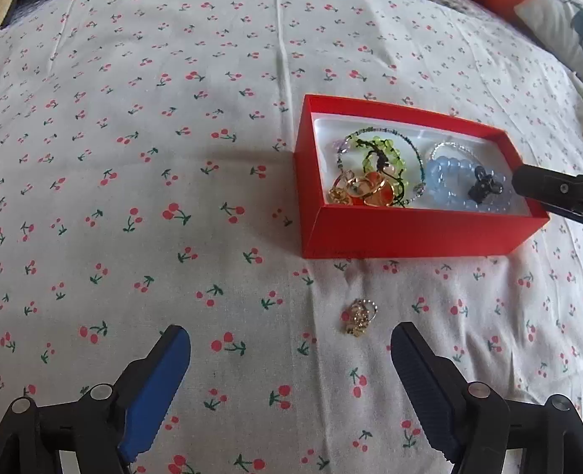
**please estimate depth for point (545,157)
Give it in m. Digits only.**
0.28

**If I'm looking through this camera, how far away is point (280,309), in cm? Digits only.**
17

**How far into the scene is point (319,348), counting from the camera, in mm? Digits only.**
166

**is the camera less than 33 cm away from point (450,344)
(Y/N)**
Y

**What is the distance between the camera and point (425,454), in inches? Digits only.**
5

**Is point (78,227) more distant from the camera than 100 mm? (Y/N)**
Y

